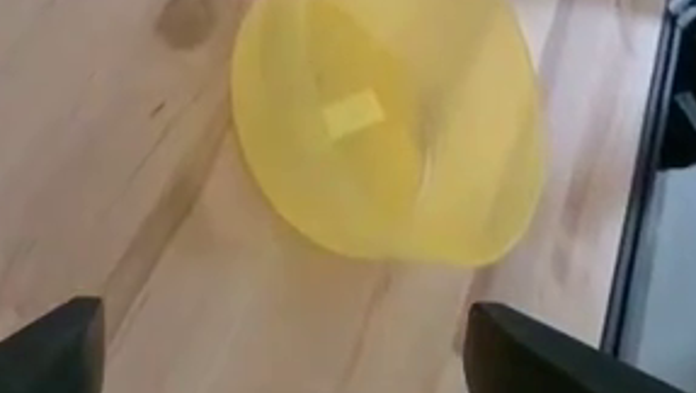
point 495,156 vs point 694,81 farther: point 694,81
point 246,335 camera distance (mm): 234
farther from viewpoint point 234,59 vs point 168,316: point 234,59
point 352,83 → point 495,156 length (mm): 64
depth at point 352,83 (mm): 290
depth reading for point 280,212 (mm): 249
